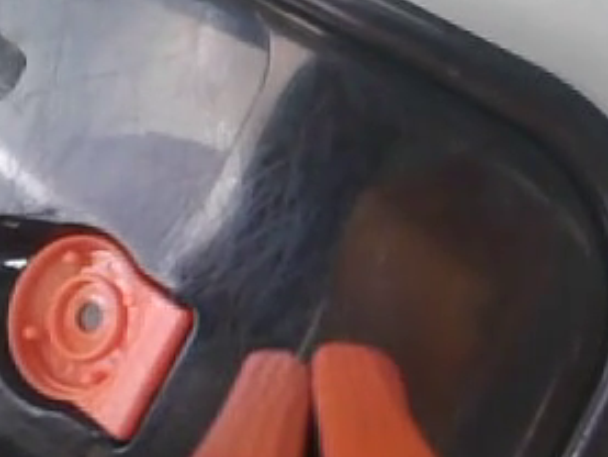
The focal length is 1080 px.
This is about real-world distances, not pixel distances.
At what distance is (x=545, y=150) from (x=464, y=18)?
3.60 inches

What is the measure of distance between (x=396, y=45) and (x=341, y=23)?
0.011 m

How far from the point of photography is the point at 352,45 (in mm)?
186

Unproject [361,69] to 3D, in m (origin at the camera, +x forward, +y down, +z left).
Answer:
(0.192, -0.029, -0.010)

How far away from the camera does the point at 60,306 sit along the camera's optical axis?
0.202 metres

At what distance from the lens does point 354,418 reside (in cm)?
10.0

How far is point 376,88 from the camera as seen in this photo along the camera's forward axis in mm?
191

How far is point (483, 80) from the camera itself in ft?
0.565

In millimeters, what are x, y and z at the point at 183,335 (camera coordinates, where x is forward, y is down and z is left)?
(191, 18, 21)

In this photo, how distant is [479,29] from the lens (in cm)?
25.2

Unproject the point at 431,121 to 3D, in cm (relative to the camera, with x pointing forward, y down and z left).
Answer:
(18.6, -1.8, -2.2)

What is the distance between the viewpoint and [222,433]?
0.318ft

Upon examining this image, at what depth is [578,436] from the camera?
167mm

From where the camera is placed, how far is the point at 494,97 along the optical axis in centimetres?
17.2
